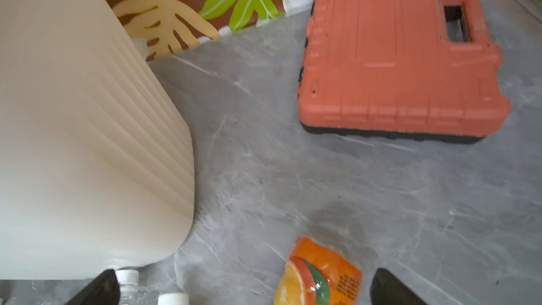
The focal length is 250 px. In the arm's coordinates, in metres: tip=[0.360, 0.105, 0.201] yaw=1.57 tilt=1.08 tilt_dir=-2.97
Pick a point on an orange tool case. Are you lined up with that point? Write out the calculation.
Orange tool case: pixel (388, 75)
Going straight down, the gripper lands at: (291, 303)
Error right in the picture ≈ 0.124 m
Error up in the picture ≈ 0.195 m
Picture right, in the arm's axes = (cos(yaw), sin(yaw)) = (cos(1.57), sin(1.57)) = (0.001, 1.000)
Picture up, in the arm's axes = (-sin(yaw), cos(yaw)) = (-1.000, 0.001)
Move = error right · picture right + error up · picture up = 0.124 · (0.001, 1.000) + 0.195 · (-1.000, 0.001) = (-0.195, 0.124) m
Goal = tip + move = (0.360, 0.105) + (-0.195, 0.124) = (0.165, 0.229) m
Length of the move = √((-0.195)² + 0.124²) = 0.231 m
Lined up (within 0.02 m)? 0.231 ≥ 0.02, so no
